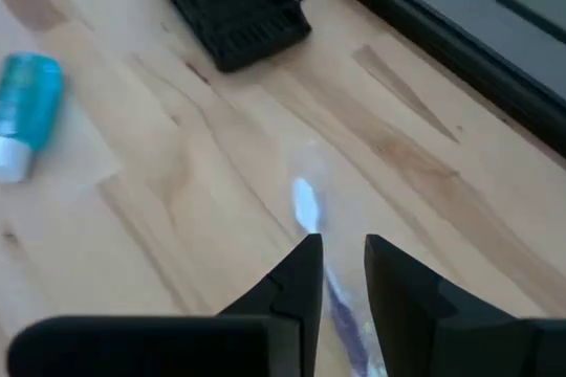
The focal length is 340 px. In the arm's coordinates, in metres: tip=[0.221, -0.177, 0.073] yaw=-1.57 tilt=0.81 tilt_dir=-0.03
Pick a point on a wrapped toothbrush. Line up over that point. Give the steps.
Wrapped toothbrush: at (310, 209)
Spot straight below the gripper: (326, 291)
Gap right in the image ≈ -0.009 m
Gap up in the image ≈ 0.048 m
Image right, in the arm's axes = (cos(yaw), sin(yaw)) = (cos(-1.57), sin(-1.57)) = (0.001, -1.000)
Image up, in the arm's axes = (-sin(yaw), cos(yaw)) = (1.000, 0.001)
Move = gap right * image right + gap up * image up = -0.009 * (0.001, -1.000) + 0.048 * (1.000, 0.001) = (0.048, 0.009) m
New position = tip + move = (0.221, -0.177) + (0.048, 0.009) = (0.269, -0.168) m
Length of the move = sqrt(0.048^2 + 0.009^2) = 0.049 m
Already lined up (within 0.02 m)? 0.049 >= 0.02, so no
